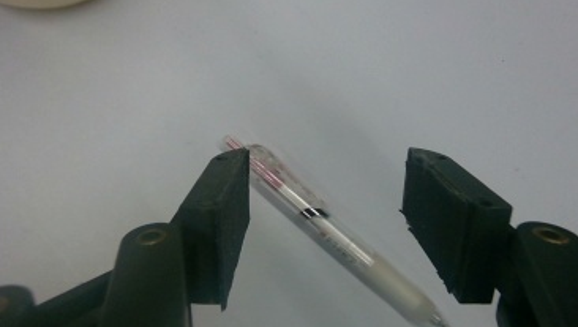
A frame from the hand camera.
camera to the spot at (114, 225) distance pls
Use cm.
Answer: 16.4 cm
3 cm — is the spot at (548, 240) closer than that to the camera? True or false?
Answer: false
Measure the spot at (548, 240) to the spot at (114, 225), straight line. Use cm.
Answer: 16.5 cm
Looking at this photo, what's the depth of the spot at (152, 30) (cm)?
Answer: 19.2 cm
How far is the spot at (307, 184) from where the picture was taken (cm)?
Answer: 18.0 cm
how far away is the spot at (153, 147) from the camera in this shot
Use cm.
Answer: 17.5 cm
